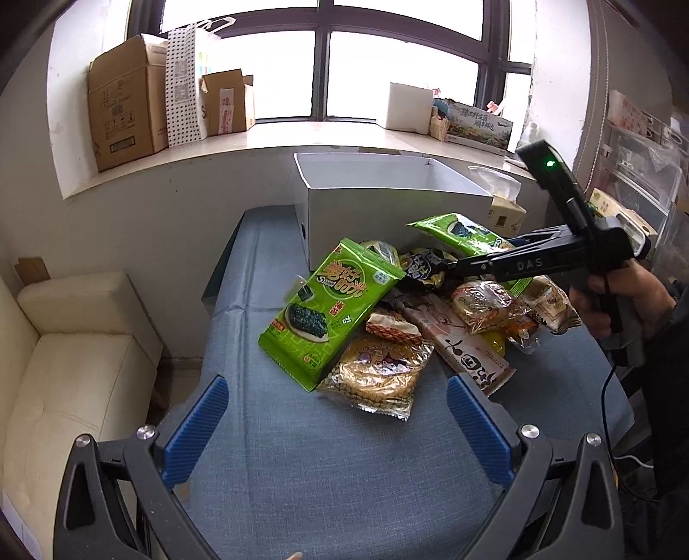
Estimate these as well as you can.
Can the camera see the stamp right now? no
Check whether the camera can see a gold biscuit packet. yes
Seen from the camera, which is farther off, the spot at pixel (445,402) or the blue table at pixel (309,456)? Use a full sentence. Of the spot at pixel (445,402) and the blue table at pixel (309,456), the one farther from the camera is the spot at pixel (445,402).
